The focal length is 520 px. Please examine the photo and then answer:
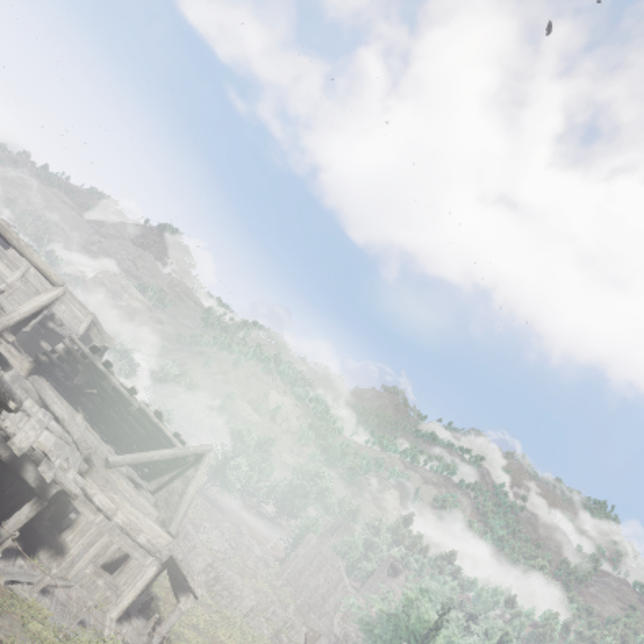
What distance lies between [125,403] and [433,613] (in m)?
26.7

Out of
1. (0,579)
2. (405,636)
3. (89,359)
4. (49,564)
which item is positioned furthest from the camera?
(405,636)

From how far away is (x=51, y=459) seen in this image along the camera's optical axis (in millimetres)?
15327

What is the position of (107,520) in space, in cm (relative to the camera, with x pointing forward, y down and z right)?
(1890, 690, -727)

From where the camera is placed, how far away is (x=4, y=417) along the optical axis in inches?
618

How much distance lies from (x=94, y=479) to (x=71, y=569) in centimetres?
297

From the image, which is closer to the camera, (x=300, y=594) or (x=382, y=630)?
(x=382, y=630)

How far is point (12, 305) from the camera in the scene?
98.0 feet

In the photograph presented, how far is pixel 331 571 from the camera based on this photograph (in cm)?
5462

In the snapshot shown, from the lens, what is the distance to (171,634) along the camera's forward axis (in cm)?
2391

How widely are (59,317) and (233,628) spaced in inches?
809

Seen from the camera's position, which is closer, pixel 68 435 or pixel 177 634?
pixel 68 435

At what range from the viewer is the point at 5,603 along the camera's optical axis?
1367 cm

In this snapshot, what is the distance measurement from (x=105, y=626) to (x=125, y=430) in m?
10.1

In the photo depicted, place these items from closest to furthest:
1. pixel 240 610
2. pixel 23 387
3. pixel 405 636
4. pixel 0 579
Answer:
1. pixel 0 579
2. pixel 23 387
3. pixel 240 610
4. pixel 405 636

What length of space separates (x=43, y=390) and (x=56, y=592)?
22.7 feet

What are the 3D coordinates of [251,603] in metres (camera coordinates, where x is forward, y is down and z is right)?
(36.14, 19.34, -4.61)

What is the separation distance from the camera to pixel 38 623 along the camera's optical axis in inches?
561

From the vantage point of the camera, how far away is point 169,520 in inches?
814

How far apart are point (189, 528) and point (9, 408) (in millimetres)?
28584

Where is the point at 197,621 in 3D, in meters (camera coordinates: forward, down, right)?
(27.47, 15.47, -6.23)

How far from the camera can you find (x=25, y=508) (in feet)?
52.5

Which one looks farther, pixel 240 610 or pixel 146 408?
pixel 240 610
